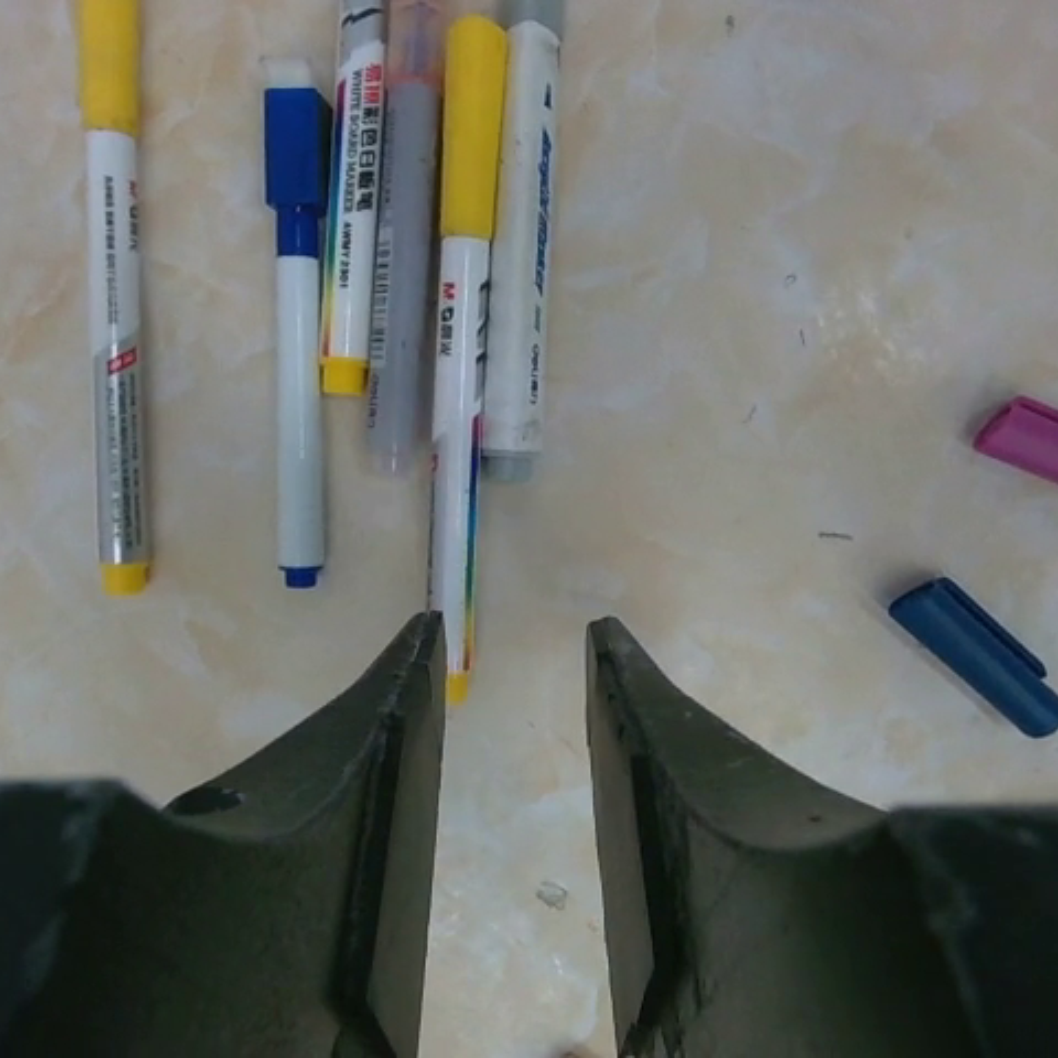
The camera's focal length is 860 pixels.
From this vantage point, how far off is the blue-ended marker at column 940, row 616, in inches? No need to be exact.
7 in.
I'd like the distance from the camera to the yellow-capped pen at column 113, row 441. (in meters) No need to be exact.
0.19 m.
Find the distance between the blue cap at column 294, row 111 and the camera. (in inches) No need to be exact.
7 in.
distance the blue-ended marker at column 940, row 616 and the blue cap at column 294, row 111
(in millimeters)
169 mm.
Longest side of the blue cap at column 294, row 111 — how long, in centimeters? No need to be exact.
3 cm.
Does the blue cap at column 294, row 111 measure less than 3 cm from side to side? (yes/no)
Yes.
